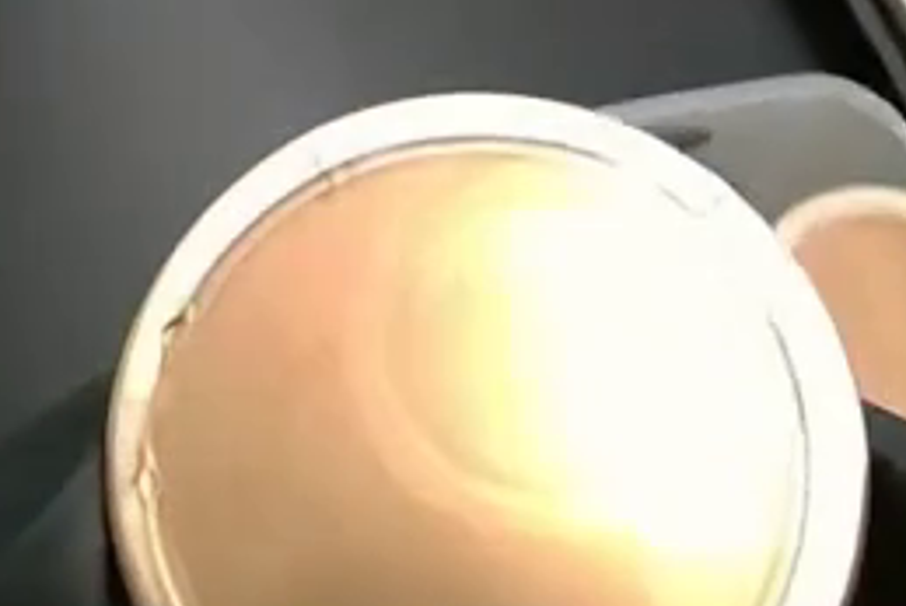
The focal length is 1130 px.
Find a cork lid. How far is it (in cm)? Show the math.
Position in the image: (487, 429)
Endpoints: (113, 472), (862, 472)
Span in pixels = 862 - 113 = 749 px
Actual span: about 5.7 cm
Depth = focal length * actual span / span in pixels = 1130 * 5.7 / 749 = 8.6 cm
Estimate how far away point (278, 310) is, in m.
0.093
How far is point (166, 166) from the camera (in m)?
0.362
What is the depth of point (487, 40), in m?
0.390
